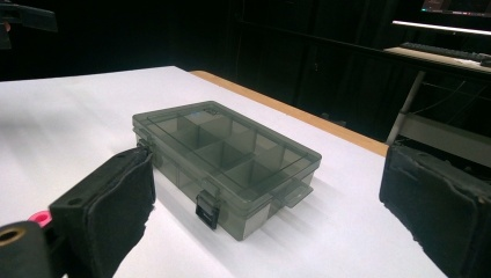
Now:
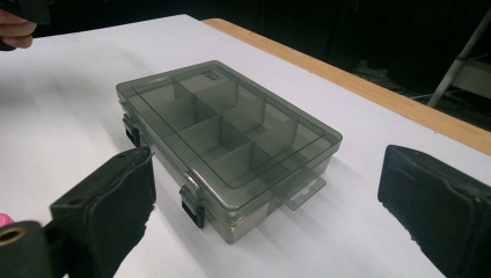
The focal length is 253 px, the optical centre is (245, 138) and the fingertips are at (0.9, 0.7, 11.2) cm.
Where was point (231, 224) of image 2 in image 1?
[245, 216]
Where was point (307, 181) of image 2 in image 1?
[298, 188]
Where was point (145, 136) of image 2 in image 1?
[159, 157]
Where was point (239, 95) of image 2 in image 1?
[232, 128]
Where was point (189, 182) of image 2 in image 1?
[208, 186]
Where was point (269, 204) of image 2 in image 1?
[270, 205]
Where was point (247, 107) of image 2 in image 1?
[240, 137]
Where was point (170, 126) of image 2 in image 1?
[187, 147]
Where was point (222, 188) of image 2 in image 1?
[237, 188]
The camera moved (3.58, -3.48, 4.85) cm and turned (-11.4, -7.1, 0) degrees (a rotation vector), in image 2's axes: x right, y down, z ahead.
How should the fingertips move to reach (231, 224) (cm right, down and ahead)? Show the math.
Match in image 1: (245, 216)
Lens distortion: small
With the camera's turn undone = (245, 216) rotated by (11.4, 7.1, 0) degrees = (276, 164)
Disparity in y = 164 − 224 = -60 px
Pixels from centre = 164 − 138 = 26 px
Depth = (focal length × move down − pixels from centre × move ahead) ÷ disparity = (253 × (-3.48) − 26 × 4.85) ÷ (-60) = (-880.44 − 126.1) ÷ (-60) = -1006.54 ÷ (-60) = 16.8 cm
Right of the camera = (x − centre x) × depth ÷ focal length = (231 − 245) × 16.8 ÷ 253 = -0.9 cm
Down from the camera = (y − centre y) × depth ÷ focal length = (224 − 138) × 16.8 ÷ 253 = 5.7 cm
Offset = (right, down, depth) − fingertips = (-0.9, 5.7, 16.8) − (0.9, 0.7, 11.2) = (-1.8, 5.0, 5.6) cm
Between the fingers? no
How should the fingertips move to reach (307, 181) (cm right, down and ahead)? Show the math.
Match in image 1: (298, 188)
Lens distortion: small
With the camera's turn undone = (298, 188) rotated by (11.4, 7.1, 0) degrees = (330, 138)
Disparity in y = 138 − 181 = -43 px
Pixels from centre = 138 − 138 = 0 px
Depth = (focal length × move down − pixels from centre × move ahead) ÷ disparity = (253 × (-3.48) − 0 × 4.85) ÷ (-43) = (-880.44 − 0) ÷ (-43) = -880.44 ÷ (-43) = 20.5 cm
Right of the camera = (x − centre x) × depth ÷ focal length = (307 − 245) × 20.5 ÷ 253 = 5.0 cm
Down from the camera = (y − centre y) × depth ÷ focal length = (181 − 138) × 20.5 ÷ 253 = 3.5 cm
Offset = (right, down, depth) − fingertips = (5.0, 3.5, 20.5) − (0.9, 0.7, 11.2) = (4.1, 2.8, 9.3) cm
Between the fingers? no
